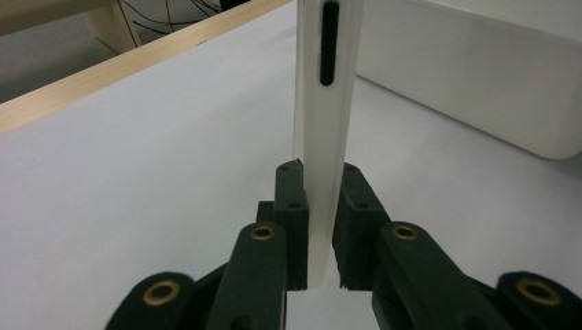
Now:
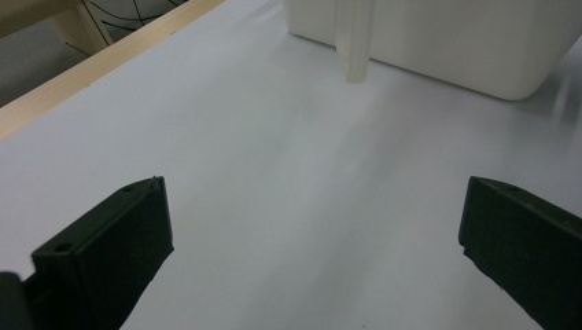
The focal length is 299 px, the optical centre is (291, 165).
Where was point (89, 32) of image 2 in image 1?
[120, 30]
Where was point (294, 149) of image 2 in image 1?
hidden
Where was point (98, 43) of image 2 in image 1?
[126, 41]
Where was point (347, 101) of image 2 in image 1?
[372, 135]
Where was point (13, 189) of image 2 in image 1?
[15, 183]
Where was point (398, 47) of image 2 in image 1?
[431, 86]
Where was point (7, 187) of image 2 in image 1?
[10, 181]
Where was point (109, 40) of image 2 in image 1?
[137, 40]
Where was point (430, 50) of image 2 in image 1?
[464, 94]
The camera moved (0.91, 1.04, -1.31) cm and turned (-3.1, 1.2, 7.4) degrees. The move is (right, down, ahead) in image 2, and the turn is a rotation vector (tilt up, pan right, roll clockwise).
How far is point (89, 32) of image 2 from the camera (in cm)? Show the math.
Match in image 1: (120, 30)
Lens distortion: small
Without the rotation = (120, 30) rotated by (3.1, -1.2, -7.4) degrees = (90, 33)
Parallax in x = 90 - 89 = 1 px, too small to triangulate
Depth ≈ 149.5 cm
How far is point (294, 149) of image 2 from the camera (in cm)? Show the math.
Match in image 1: hidden, so can't triangulate
Depth ≈ 25.5 cm
